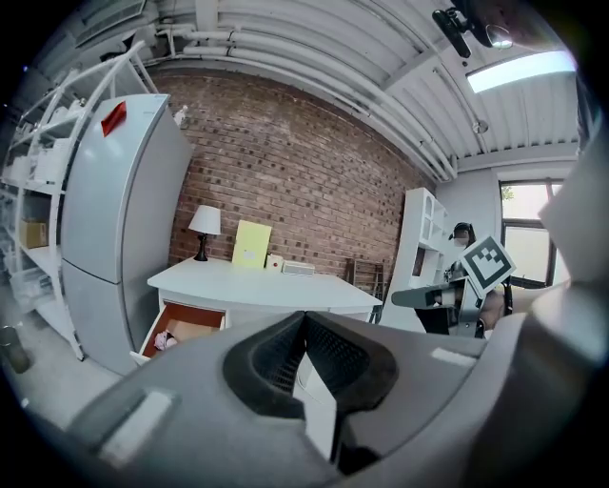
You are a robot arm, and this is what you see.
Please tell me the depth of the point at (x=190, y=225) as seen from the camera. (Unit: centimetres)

I'd estimate 77.4 centimetres.

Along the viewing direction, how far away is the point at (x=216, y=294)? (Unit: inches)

Maybe 19.7 inches.

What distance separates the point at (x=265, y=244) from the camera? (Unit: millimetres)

Close to 1033 millimetres.

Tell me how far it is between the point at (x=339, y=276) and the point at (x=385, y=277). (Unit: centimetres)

About 72.6 centimetres.

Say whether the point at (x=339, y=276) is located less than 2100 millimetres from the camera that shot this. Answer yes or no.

Yes

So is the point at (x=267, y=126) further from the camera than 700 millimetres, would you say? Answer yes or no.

Yes

